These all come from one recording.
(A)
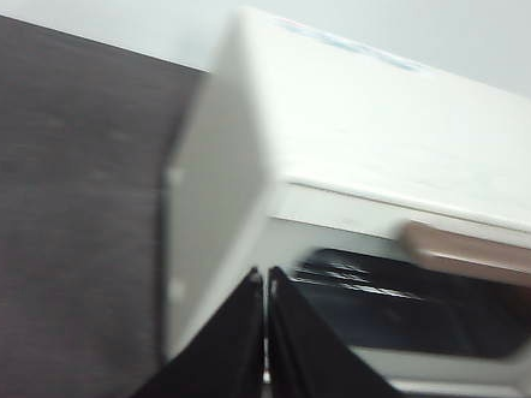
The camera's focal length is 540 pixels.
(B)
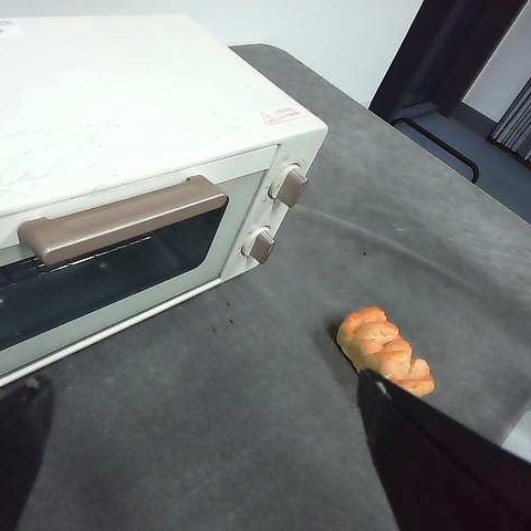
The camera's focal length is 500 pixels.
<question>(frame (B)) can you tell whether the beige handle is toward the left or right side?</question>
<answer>left</answer>
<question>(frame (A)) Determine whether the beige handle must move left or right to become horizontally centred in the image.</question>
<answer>left</answer>
